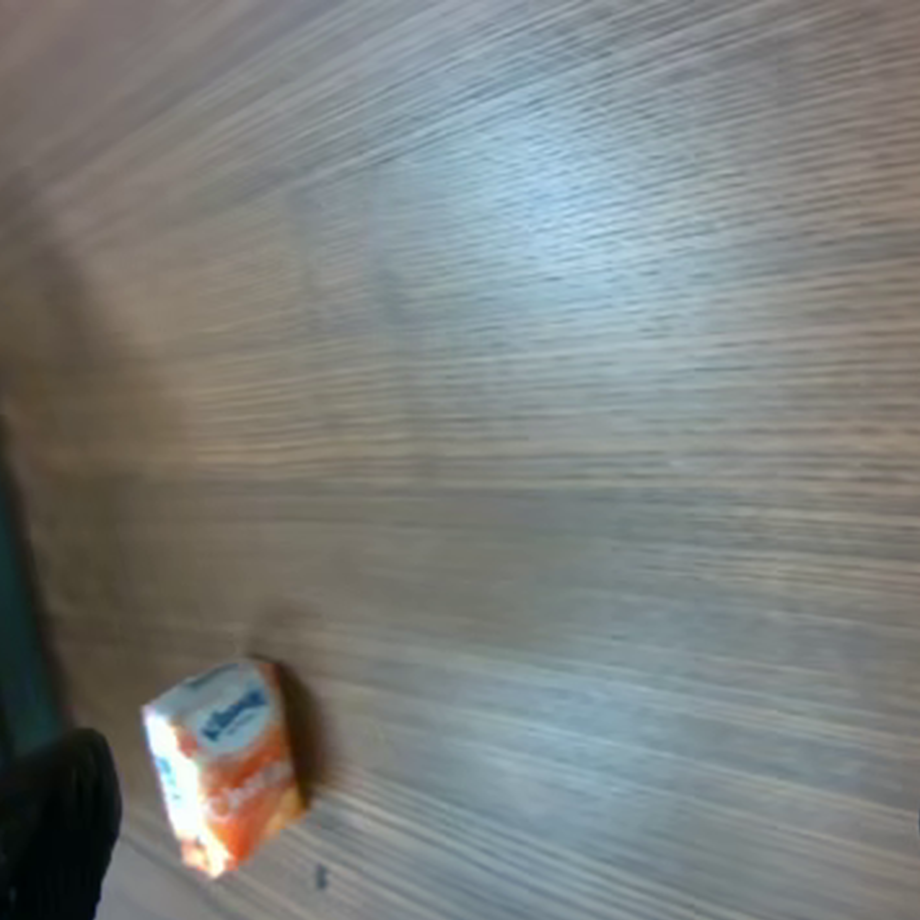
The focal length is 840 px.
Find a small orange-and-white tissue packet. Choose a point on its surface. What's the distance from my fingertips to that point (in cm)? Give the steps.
Where the fingertips would meet: at (519, 773), depth ≈ 9.5 cm
Small orange-and-white tissue packet: at (213, 724), depth ≈ 32.5 cm
Ahead = object depth - fingertip depth = 32.5 - 9.5 = 23.0 cm
Right of the fingertips ≈ -11.9 cm
Down from the fingertips ≈ 6.6 cm
Total distance = √(ahead² + right² + down²) = √(23.0² + (-11.9)² + 6.6²) = 26.7 cm
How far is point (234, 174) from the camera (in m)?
0.30
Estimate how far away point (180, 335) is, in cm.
34.3
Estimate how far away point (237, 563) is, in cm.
35.4
